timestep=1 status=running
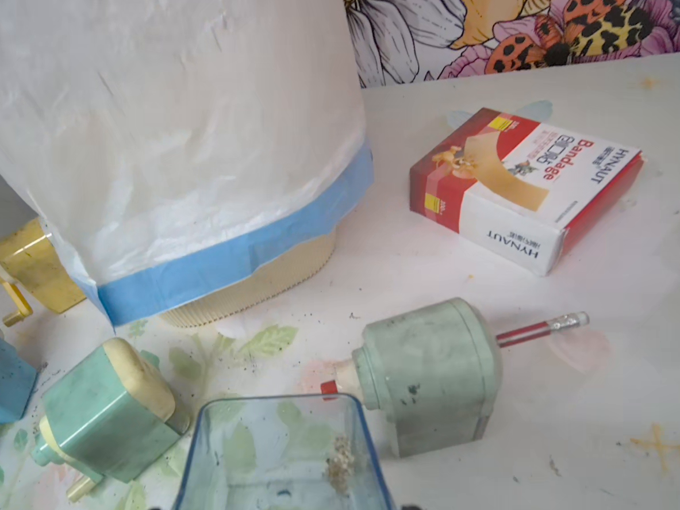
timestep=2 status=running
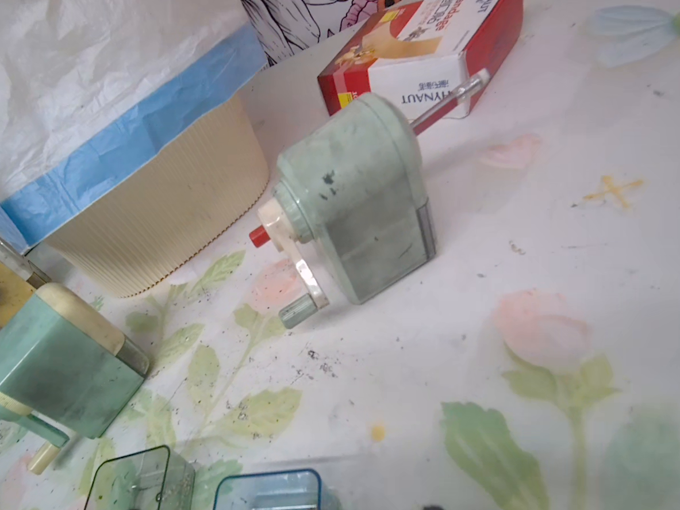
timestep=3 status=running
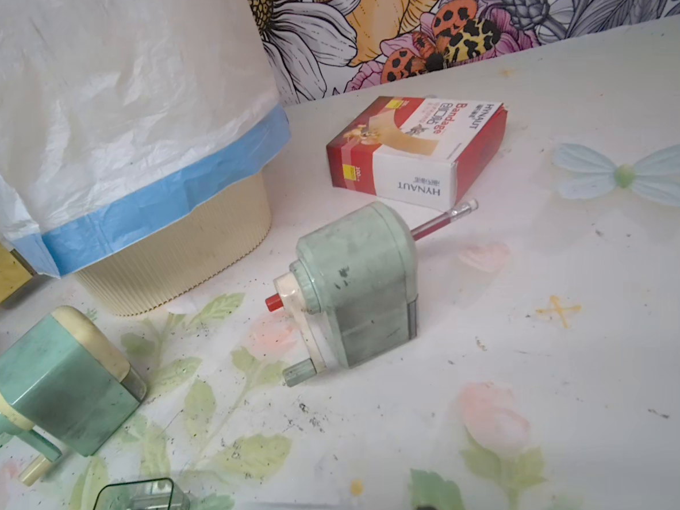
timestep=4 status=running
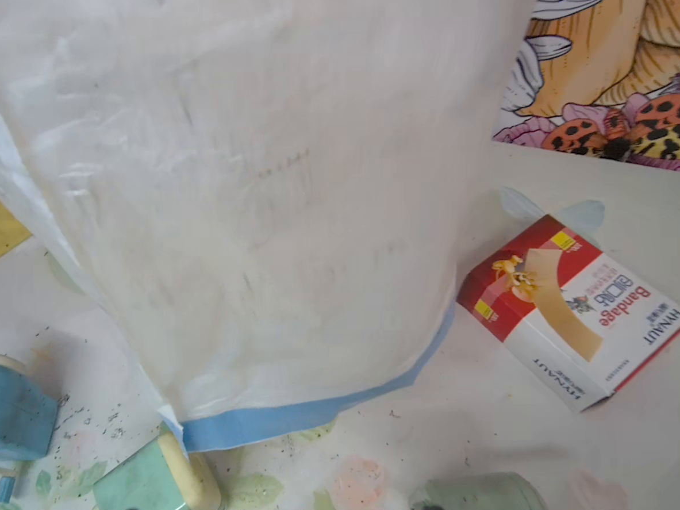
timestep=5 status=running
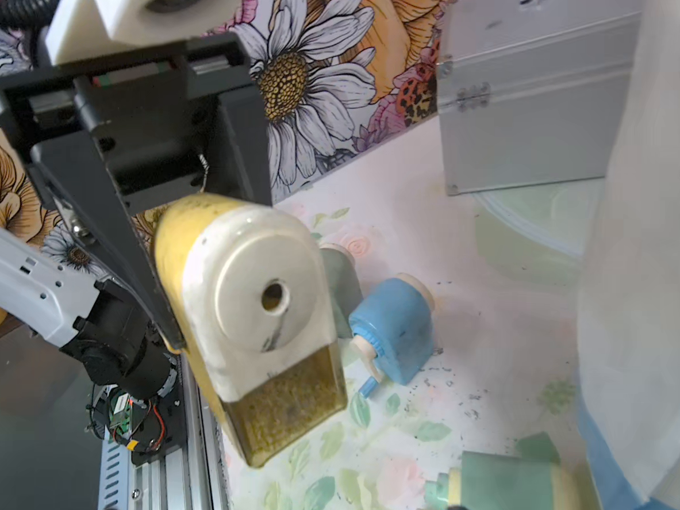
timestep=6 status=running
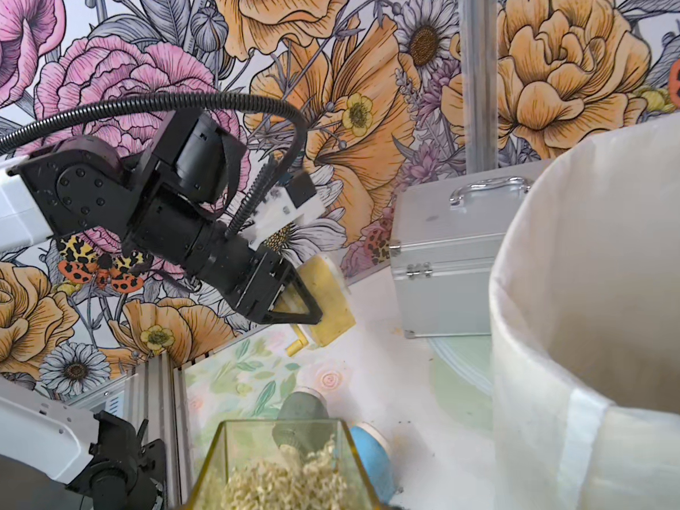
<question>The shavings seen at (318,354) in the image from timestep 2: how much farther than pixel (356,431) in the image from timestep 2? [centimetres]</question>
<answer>3.5</answer>
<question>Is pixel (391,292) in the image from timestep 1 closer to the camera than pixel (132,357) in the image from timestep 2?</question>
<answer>no</answer>
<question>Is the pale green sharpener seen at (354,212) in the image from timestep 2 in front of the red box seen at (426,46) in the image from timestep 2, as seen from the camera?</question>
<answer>yes</answer>
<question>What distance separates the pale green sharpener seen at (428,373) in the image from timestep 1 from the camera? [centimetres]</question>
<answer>19.5</answer>
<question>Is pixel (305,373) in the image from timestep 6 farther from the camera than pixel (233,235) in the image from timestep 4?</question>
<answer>yes</answer>
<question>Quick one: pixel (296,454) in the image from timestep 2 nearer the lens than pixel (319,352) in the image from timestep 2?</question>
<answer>yes</answer>
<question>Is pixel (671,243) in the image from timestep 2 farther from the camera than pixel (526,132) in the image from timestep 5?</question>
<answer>no</answer>
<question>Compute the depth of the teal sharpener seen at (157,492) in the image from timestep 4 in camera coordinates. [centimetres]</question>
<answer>21.6</answer>
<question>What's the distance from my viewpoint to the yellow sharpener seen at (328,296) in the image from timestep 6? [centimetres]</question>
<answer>38.3</answer>
